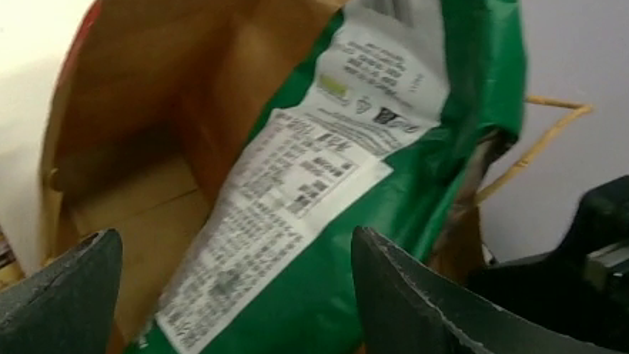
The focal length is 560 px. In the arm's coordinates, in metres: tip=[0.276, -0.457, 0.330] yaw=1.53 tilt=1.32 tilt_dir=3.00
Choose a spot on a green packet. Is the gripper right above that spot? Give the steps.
Green packet: pixel (365, 140)
Spot straight below the gripper: (87, 351)
Gap right in the picture ≈ 0.062 m
Gap up in the picture ≈ 0.055 m
Picture right, in the arm's axes = (cos(yaw), sin(yaw)) = (cos(1.53), sin(1.53)) = (0.041, 0.999)
Picture up, in the arm's axes = (-sin(yaw), cos(yaw)) = (-0.999, 0.041)
Move = gap right × picture right + gap up × picture up = 0.062 × (0.041, 0.999) + 0.055 × (-0.999, 0.041) = (-0.052, 0.064) m
Target = tip + move = (0.276, -0.457) + (-0.052, 0.064) = (0.224, -0.393) m
Distance to move = √((-0.052)² + 0.064²) = 0.082 m
Lined up (within 0.02 m)? 0.082 ≥ 0.02, so no
